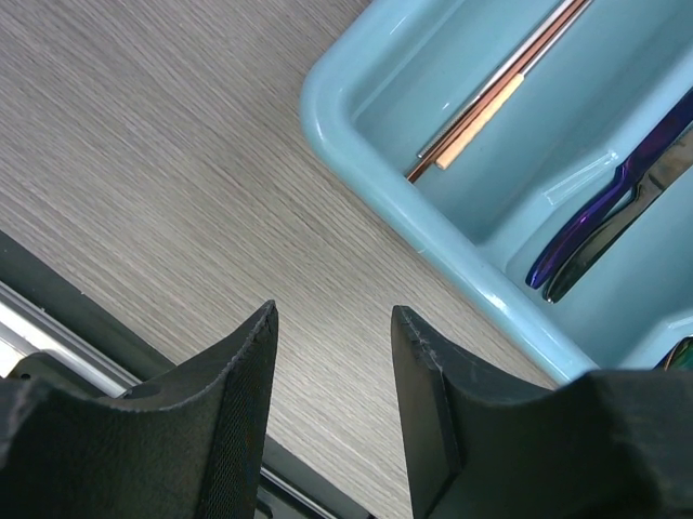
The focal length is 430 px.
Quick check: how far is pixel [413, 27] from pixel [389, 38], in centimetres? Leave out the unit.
1.5

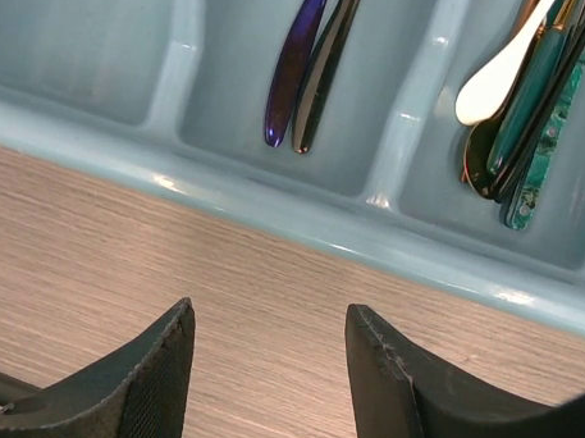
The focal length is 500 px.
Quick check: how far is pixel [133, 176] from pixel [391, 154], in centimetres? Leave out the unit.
12.5

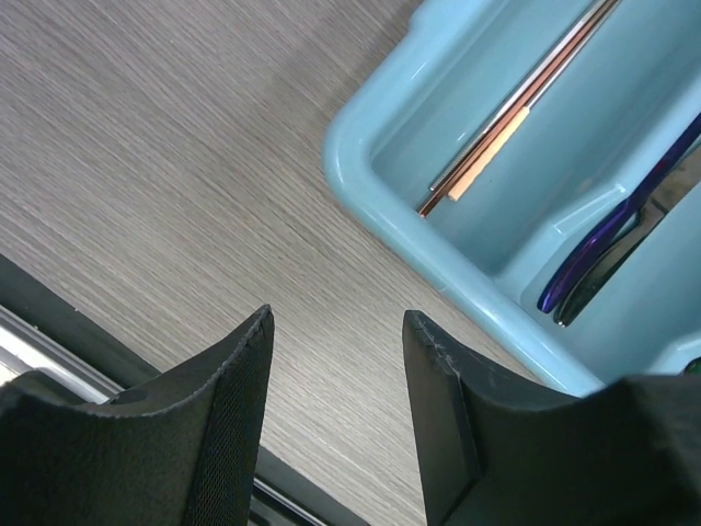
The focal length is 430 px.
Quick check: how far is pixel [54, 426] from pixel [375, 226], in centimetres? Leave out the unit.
16.6

